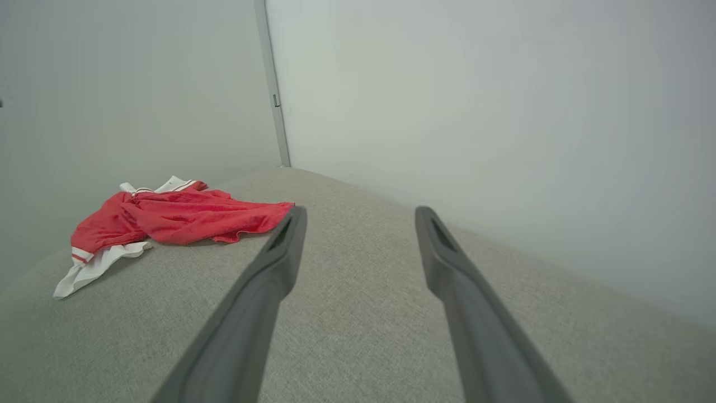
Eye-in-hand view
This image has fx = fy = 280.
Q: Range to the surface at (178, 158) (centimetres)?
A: 67.4 cm
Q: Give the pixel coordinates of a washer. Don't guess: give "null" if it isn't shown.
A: null
